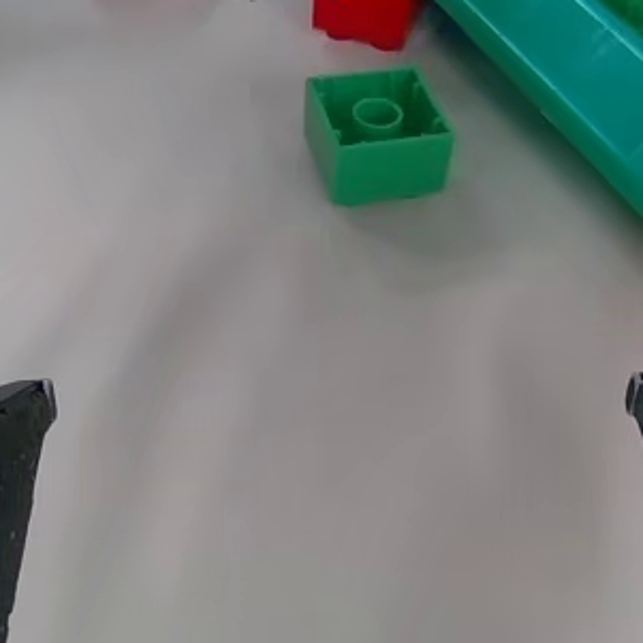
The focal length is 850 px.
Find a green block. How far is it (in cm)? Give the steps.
Pixel: (377, 133)
Endpoints: (374, 71), (386, 199)
Span in pixels = sqrt((386 - 374)**2 + (199 - 71)**2) = 129 px
Real span ~ 3.5 cm
Depth = focal length * real span / span in pixels = 850 * 3.5 / 129 = 23.1 cm
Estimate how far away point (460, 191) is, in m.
0.230
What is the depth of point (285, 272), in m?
0.208
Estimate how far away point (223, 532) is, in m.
0.166
